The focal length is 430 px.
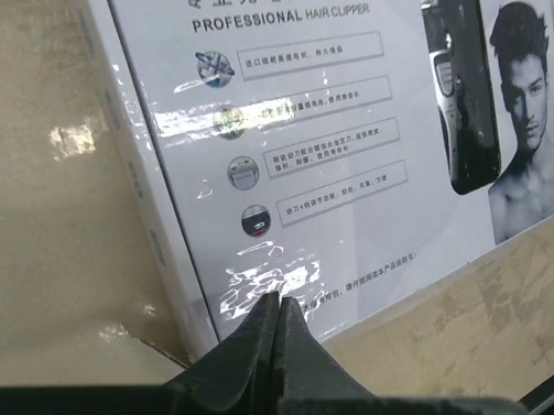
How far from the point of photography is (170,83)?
0.521 ft

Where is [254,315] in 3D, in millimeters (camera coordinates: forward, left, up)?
(121, 6, -31)

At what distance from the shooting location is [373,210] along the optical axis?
0.665ft

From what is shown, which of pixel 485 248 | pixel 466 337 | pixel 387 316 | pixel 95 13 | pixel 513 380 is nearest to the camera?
pixel 95 13

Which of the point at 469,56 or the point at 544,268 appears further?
the point at 544,268

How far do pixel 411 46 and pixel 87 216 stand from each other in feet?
0.570

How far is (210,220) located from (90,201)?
0.071 m

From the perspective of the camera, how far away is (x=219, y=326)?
170 mm

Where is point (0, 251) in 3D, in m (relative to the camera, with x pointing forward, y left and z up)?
(0.188, 0.117, -0.019)

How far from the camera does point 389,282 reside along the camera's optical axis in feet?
0.685

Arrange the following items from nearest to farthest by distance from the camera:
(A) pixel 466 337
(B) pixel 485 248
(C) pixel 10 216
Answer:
(C) pixel 10 216
(B) pixel 485 248
(A) pixel 466 337

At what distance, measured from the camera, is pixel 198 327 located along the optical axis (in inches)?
6.56

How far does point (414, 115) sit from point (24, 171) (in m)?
0.181

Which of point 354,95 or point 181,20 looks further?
point 354,95

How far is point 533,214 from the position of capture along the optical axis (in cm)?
25.9

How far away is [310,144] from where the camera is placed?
7.33 inches

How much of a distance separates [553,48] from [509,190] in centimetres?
9.9

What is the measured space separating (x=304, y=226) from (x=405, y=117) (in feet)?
0.253

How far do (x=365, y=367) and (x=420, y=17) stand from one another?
8.38 inches

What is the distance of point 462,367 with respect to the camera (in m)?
0.326

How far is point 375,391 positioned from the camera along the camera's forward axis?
0.285 m

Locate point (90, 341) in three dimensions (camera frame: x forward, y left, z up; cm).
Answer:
(20.4, 8.8, -6.4)
